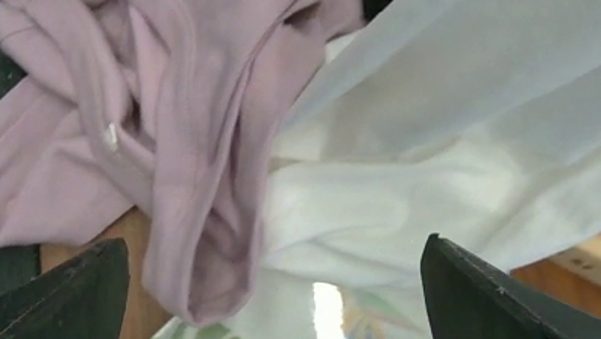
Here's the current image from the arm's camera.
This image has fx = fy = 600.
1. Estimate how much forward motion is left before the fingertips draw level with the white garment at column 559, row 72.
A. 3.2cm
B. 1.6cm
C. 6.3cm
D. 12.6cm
C
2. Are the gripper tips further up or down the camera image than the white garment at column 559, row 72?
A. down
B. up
A
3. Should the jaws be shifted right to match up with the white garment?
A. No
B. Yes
B
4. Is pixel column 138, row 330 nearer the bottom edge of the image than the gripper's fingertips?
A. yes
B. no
A
